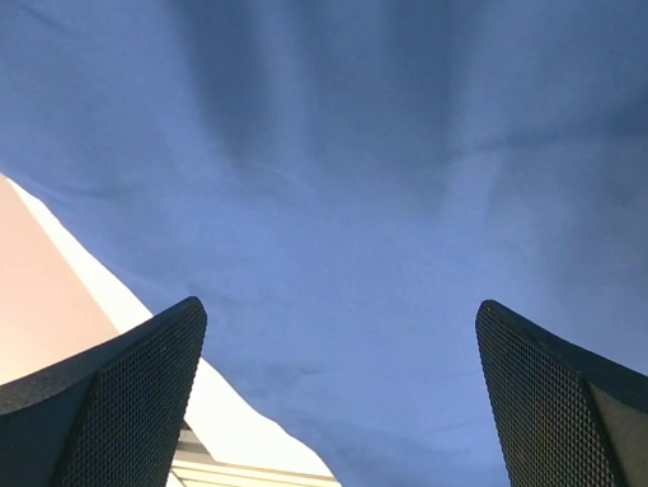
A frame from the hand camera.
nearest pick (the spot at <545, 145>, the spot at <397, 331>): the spot at <545, 145>
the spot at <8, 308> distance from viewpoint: 26.0 centimeters
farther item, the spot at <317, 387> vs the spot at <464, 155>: the spot at <317, 387>
